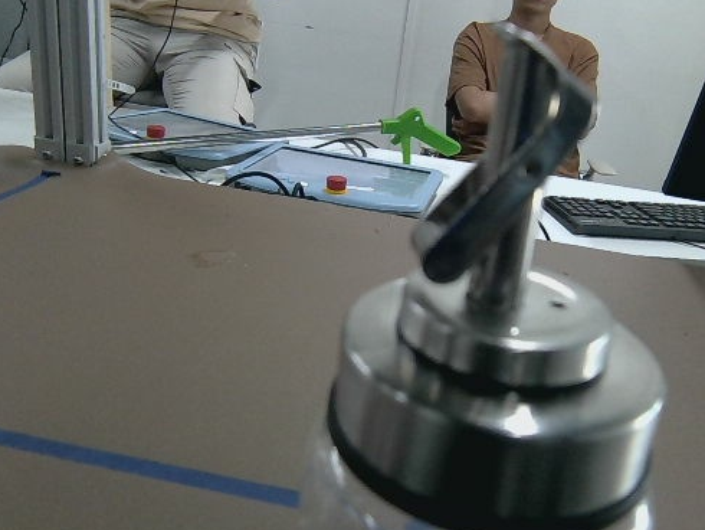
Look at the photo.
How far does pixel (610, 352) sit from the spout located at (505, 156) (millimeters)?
In the real scene, the spout located at (505, 156) and pixel (610, 352) are separated by 36 mm, point to point.
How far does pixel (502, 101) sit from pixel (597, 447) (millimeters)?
In the real scene, pixel (597, 447) and pixel (502, 101) are separated by 48 mm, point to point.
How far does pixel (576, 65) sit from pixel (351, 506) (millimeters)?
In the real scene, pixel (351, 506) and pixel (576, 65) are separated by 2085 mm, point to point.
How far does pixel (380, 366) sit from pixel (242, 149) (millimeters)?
In the real scene, pixel (242, 149) and pixel (380, 366) are separated by 1022 mm, point to point.
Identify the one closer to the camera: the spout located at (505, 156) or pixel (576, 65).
Of the spout located at (505, 156) and pixel (576, 65), nearest the camera position is the spout located at (505, 156).
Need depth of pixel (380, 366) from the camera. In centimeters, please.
Pixel (380, 366) sits 9.6 cm from the camera.
